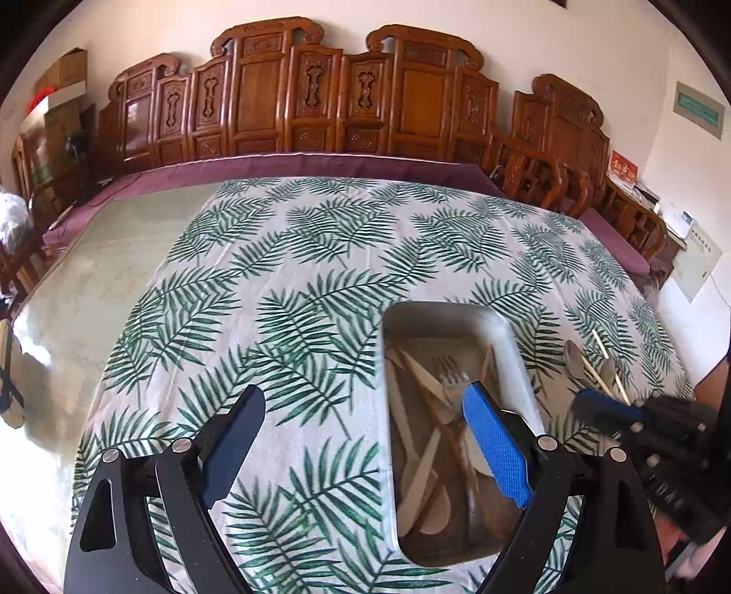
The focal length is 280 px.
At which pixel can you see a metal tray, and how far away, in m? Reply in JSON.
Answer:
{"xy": [438, 308], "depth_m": 0.250}

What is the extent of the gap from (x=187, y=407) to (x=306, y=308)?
0.162 meters

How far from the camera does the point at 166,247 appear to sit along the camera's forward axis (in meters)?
0.358

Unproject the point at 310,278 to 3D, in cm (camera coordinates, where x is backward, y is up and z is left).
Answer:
(-33.3, 3.9, 6.6)

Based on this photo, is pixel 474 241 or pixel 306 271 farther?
pixel 474 241

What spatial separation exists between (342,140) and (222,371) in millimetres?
1111

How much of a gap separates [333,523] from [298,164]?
1034mm

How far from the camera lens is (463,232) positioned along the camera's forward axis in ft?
1.470

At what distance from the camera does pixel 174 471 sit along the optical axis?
0.059 m

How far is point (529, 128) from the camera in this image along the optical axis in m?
0.971

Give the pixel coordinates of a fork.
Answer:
(450, 368)

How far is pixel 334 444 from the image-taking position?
20.6 centimetres

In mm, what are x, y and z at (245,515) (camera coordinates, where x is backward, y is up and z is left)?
(-155, -153, 90)

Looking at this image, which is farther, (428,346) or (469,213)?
(469,213)

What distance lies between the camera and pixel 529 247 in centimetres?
44.6

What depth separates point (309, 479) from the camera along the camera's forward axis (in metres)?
0.184

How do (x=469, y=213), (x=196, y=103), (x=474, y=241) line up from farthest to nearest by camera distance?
(x=196, y=103) → (x=469, y=213) → (x=474, y=241)

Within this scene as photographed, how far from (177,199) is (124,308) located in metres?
0.326

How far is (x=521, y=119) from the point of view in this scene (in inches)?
37.40
